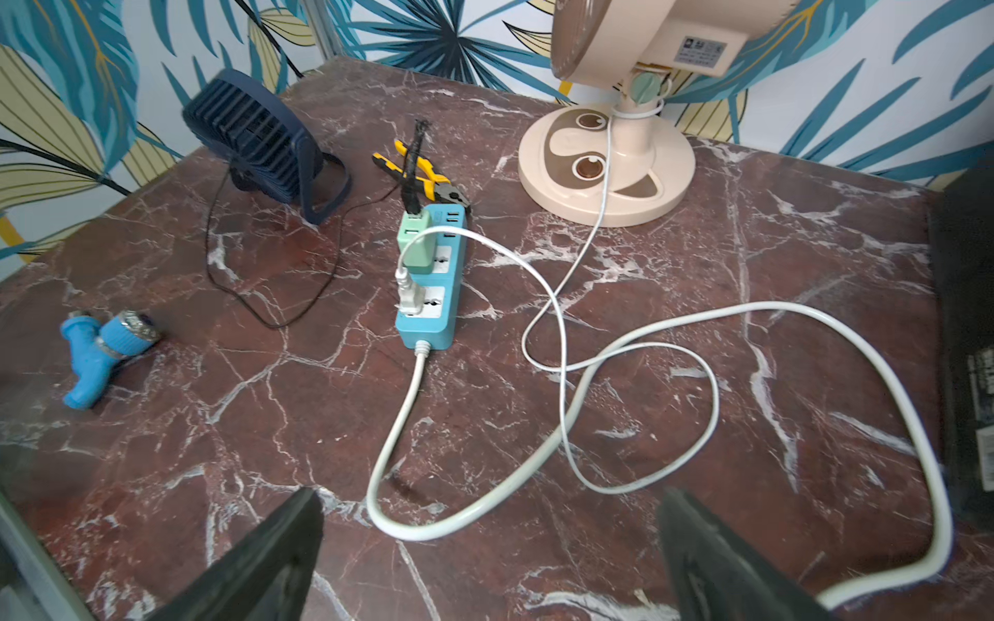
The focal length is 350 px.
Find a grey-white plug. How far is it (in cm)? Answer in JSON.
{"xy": [412, 292], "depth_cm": 31.3}
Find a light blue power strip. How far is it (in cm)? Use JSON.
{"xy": [429, 326], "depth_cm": 31.7}
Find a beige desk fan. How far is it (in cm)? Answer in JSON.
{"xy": [626, 42], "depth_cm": 26.0}
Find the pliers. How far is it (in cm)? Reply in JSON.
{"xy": [436, 186], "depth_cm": 44.3}
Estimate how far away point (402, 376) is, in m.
0.327
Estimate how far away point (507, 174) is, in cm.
47.2
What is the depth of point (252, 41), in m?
0.626
